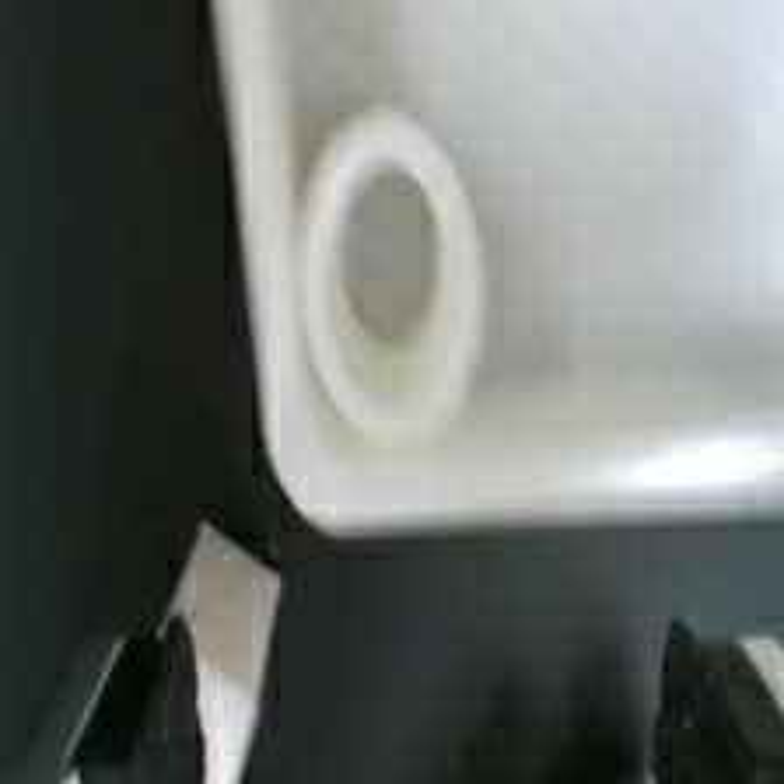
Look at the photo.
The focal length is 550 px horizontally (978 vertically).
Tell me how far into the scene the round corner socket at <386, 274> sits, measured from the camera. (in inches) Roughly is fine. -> The depth is 5 inches.
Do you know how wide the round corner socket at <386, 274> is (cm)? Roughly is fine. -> 4 centimetres, roughly.
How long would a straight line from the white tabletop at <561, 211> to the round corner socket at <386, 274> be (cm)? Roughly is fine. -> Straight line: 4 centimetres.
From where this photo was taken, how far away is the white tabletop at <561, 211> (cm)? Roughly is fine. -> It's roughly 13 centimetres from the lens.
